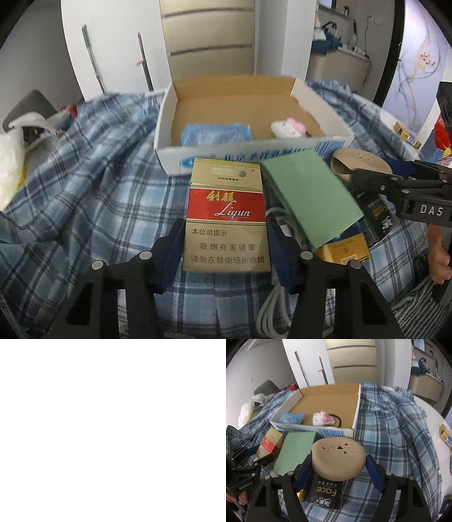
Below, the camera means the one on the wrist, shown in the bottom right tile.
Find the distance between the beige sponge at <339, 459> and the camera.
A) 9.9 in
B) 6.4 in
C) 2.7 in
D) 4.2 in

D

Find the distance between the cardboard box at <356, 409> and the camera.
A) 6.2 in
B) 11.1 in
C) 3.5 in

A

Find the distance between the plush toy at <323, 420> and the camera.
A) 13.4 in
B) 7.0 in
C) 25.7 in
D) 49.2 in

B

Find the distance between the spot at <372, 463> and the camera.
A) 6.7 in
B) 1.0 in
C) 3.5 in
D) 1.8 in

C

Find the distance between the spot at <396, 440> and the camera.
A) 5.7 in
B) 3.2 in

A

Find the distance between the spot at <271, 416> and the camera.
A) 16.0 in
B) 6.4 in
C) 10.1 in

C

